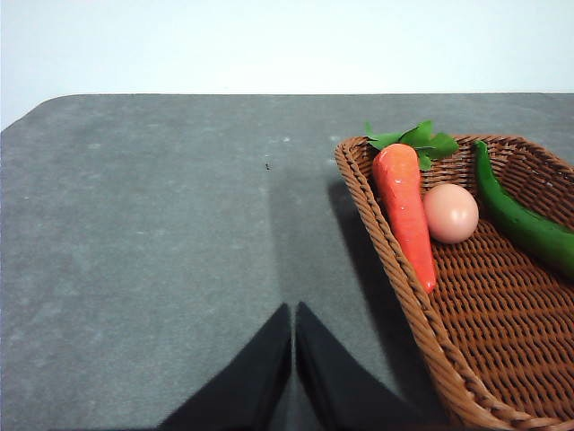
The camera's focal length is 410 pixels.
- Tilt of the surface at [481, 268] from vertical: 89°
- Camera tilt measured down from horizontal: 33°
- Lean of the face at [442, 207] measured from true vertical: 63°
